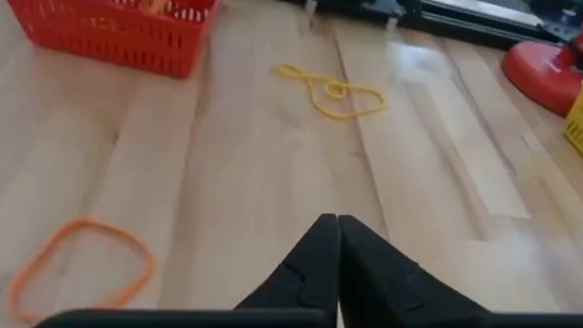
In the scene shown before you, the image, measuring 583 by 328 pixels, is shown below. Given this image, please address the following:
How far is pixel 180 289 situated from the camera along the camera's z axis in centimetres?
21.0

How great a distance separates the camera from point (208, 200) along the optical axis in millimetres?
254

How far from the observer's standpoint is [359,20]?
50.9cm

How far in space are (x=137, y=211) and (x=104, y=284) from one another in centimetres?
4.7

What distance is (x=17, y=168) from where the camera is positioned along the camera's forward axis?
238 mm

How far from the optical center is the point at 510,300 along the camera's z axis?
0.254 m

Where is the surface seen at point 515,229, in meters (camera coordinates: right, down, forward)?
(0.174, 0.051, 0.302)

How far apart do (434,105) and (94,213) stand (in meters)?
0.324

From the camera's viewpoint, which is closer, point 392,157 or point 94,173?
point 94,173

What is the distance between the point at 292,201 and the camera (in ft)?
0.884

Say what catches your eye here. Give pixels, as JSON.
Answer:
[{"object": "yellow rubber band", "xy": [333, 93]}]

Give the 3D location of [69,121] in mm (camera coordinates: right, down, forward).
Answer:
(-149, -29, 273)

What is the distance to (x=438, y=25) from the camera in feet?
1.737

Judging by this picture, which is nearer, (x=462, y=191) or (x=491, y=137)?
(x=462, y=191)

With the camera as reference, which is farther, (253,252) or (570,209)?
(570,209)

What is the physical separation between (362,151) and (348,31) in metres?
0.214

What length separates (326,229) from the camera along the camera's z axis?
0.306 ft

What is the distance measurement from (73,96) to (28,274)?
141 millimetres
